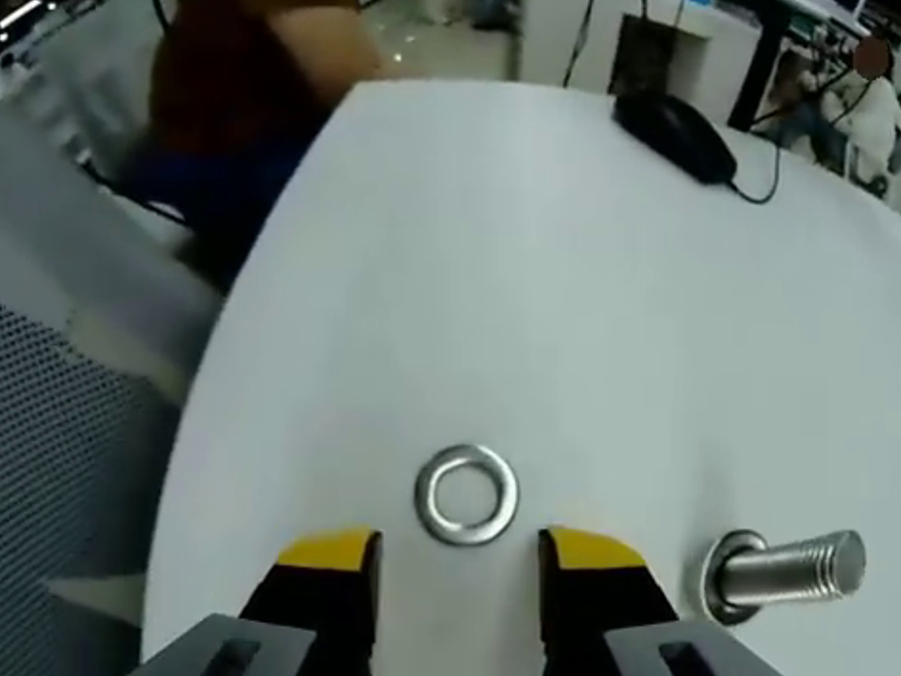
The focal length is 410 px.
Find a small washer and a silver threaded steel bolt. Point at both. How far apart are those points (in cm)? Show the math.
Small washer: pixel (466, 455), depth ≈ 14.1 cm
Silver threaded steel bolt: pixel (751, 575), depth ≈ 8.7 cm
Gap in the image plane ≈ 9.6 cm
Depth gap = 14.1 - 8.7 = 5.4 cm
Straight-line distance = √(gap in the image plane² + depth gap²) = √(9.6² + 5.4²) = 11.0 cm
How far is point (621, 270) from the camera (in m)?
0.185
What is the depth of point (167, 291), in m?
0.161
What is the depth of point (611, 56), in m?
1.321
